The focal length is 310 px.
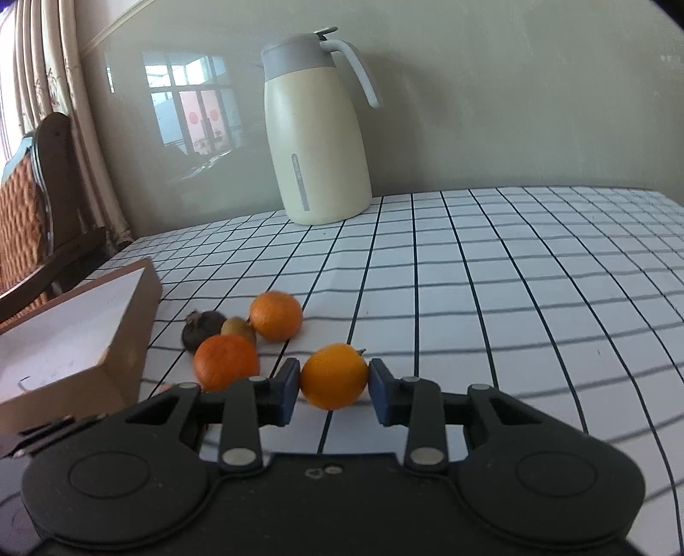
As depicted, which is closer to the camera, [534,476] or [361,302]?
[534,476]

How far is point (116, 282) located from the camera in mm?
337

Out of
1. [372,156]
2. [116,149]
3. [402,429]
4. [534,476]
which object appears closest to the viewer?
[534,476]

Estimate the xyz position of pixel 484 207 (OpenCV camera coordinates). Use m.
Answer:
(0.202, -0.113, 0.387)

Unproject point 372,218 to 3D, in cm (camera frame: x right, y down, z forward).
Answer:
(5.0, -9.7, 42.1)

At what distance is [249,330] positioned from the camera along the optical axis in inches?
8.76

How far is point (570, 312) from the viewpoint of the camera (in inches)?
7.40

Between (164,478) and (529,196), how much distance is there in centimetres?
50.9

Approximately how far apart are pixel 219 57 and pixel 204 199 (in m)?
0.298

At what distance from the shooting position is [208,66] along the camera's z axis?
452mm

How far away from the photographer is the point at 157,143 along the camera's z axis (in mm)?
554

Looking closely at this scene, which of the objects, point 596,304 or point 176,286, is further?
point 176,286

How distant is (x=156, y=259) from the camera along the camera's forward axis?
475 mm

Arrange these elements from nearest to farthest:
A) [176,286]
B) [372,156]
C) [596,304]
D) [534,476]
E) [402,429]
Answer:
[534,476] < [402,429] < [596,304] < [176,286] < [372,156]

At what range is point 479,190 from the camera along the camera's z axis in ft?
1.471

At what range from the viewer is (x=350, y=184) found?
1.360 feet

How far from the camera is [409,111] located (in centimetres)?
44.3

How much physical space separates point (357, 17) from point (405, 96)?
163 millimetres

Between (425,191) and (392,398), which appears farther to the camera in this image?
(425,191)

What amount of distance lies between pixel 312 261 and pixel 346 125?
0.196 m

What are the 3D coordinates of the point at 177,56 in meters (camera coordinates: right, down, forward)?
(-0.315, -0.467, 0.444)

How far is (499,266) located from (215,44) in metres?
0.597

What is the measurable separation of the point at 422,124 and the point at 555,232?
0.278m
